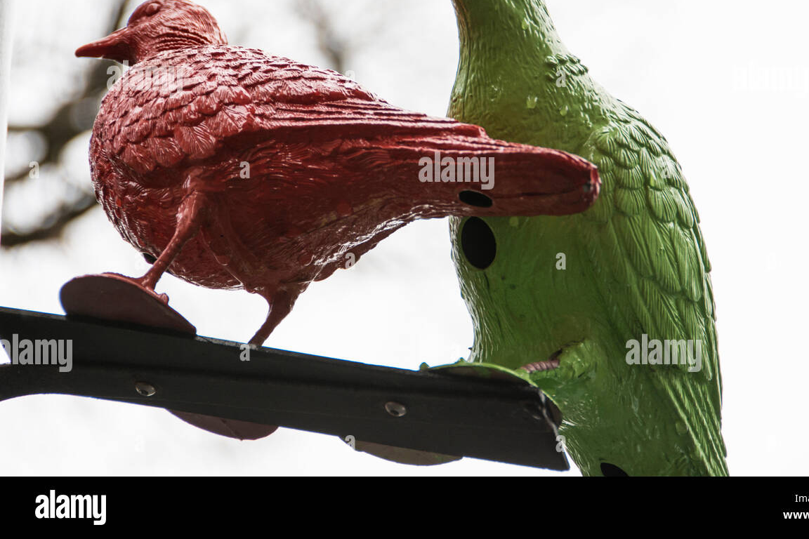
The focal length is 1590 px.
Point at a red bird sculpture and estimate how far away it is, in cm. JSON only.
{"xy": [284, 163], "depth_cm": 79.4}
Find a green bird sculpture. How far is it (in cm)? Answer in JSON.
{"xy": [596, 260], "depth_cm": 87.1}
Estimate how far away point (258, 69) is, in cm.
82.5
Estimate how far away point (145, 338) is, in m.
0.780
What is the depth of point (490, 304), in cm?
89.3
